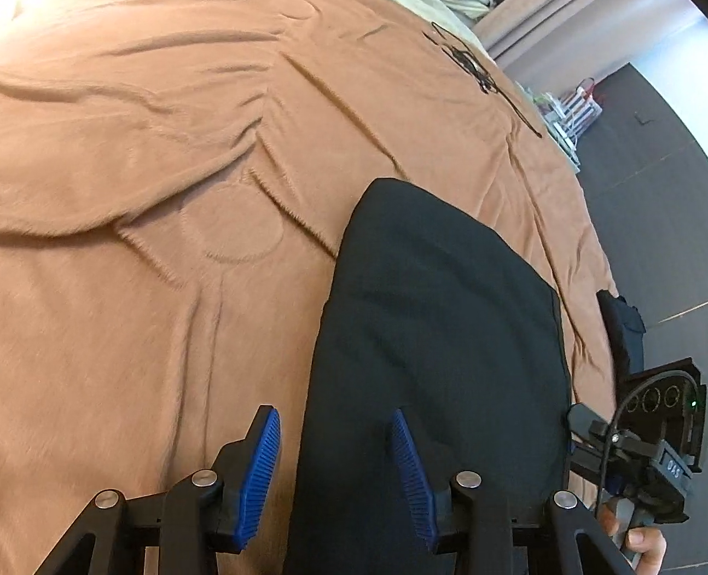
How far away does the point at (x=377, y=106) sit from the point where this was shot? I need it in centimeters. 28.5 cm
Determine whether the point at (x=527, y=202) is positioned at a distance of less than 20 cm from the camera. nope
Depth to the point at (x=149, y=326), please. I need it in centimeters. 11.5 cm
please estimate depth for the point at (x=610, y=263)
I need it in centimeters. 121.7 cm
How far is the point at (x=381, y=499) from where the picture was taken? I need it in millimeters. 114 mm
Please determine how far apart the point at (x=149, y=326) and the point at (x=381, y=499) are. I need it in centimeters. 11.5 cm
